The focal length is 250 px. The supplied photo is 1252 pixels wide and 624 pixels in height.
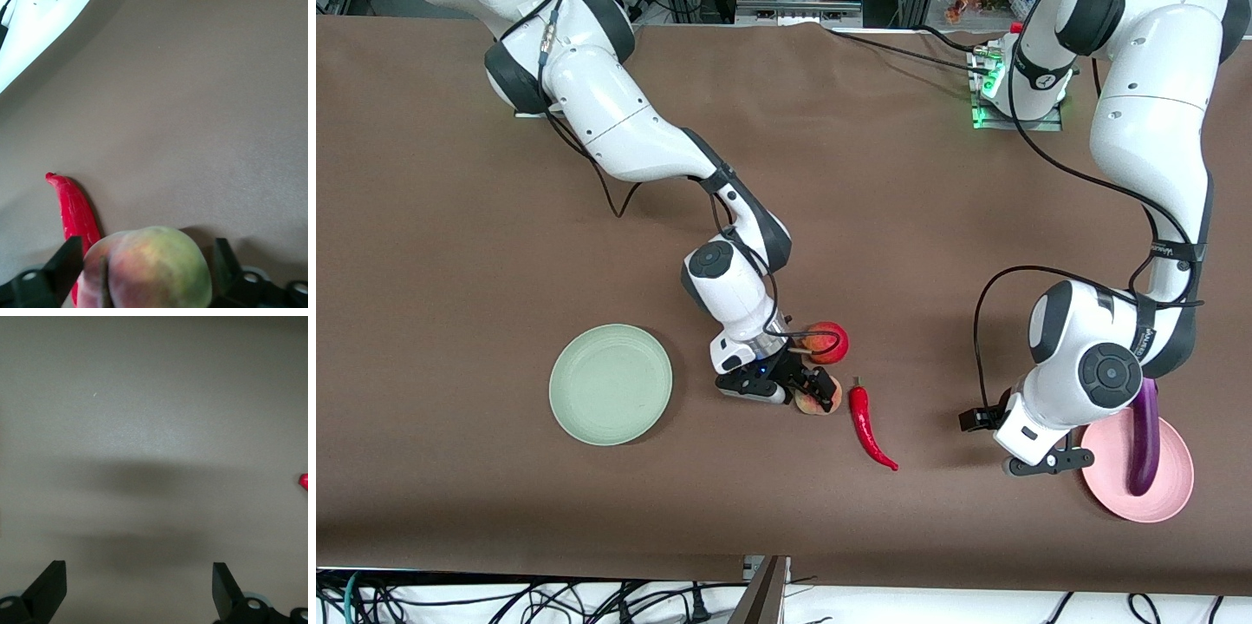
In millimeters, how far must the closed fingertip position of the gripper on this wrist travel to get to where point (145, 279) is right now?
36

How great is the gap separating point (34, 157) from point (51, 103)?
0.08 m

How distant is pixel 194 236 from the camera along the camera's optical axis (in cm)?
18.3

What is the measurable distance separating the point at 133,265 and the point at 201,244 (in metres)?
0.06

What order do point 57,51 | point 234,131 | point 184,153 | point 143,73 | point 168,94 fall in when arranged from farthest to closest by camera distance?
point 57,51 > point 143,73 > point 168,94 > point 184,153 > point 234,131

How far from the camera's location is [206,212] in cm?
18.0

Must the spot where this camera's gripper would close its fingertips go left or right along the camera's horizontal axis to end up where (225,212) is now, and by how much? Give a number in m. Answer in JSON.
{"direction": "right", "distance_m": 0.052}

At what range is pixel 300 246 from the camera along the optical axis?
0.463 feet

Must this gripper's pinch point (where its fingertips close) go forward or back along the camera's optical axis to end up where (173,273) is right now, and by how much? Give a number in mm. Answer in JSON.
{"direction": "back", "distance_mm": 34}

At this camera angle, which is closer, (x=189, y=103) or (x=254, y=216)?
(x=254, y=216)

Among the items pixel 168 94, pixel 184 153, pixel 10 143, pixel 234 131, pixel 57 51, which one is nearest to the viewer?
pixel 234 131

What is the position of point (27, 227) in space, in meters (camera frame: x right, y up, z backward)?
(-0.159, -0.092, -0.318)

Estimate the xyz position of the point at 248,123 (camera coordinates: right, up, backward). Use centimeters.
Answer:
(6.7, 2.2, -17.4)

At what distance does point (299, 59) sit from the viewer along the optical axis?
0.16 meters

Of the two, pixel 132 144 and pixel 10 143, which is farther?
pixel 10 143

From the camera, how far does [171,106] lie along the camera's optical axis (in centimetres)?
21.8

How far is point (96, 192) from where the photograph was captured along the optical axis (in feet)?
0.83

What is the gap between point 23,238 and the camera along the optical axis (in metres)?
0.32

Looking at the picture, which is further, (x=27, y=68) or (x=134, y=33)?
(x=27, y=68)

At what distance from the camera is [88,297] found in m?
0.14

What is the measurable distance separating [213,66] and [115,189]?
5.57 inches

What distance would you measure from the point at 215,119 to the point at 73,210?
154mm

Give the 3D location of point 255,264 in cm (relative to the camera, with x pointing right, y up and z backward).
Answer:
(6.5, -7.1, -15.4)

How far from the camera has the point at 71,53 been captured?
1.101ft

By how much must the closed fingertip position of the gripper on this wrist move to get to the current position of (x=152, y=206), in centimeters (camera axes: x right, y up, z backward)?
(0.1, 1.6, -4.6)

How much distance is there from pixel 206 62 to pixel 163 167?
9.5 cm

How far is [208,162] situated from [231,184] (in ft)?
0.08
